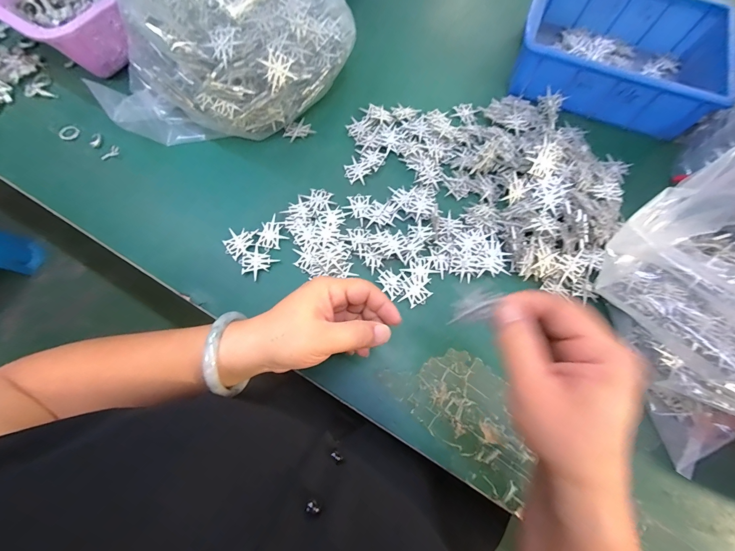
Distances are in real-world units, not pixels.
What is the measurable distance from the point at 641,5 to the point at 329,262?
541 mm

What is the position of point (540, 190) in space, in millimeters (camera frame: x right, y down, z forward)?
(199, -97, 365)

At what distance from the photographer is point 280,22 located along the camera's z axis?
1.085ft

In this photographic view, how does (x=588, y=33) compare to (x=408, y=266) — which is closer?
(x=408, y=266)

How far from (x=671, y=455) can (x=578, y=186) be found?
28.3 cm

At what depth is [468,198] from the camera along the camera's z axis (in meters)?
0.38

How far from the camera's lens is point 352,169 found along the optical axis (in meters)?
0.39

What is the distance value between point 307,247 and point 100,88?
290 millimetres

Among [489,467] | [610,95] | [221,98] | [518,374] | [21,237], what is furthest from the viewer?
[21,237]

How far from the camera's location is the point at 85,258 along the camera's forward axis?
999 mm

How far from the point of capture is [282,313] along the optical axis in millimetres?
243

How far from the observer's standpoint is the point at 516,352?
184 mm

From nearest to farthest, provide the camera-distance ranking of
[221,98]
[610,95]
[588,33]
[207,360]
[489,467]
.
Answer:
[207,360] → [489,467] → [221,98] → [610,95] → [588,33]

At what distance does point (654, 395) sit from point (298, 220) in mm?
408

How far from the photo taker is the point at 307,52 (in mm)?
352

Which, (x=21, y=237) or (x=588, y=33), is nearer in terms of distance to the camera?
(x=588, y=33)

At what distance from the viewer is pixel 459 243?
1.155 ft

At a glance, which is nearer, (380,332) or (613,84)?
(380,332)

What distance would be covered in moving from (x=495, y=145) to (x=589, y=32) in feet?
0.89

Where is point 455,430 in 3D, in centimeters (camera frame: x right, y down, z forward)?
(8.4, 14.8, 30.2)

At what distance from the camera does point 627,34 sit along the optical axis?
453 mm

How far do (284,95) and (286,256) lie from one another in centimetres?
19.1

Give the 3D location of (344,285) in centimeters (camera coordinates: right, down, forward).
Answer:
(-1.8, 0.8, 25.2)
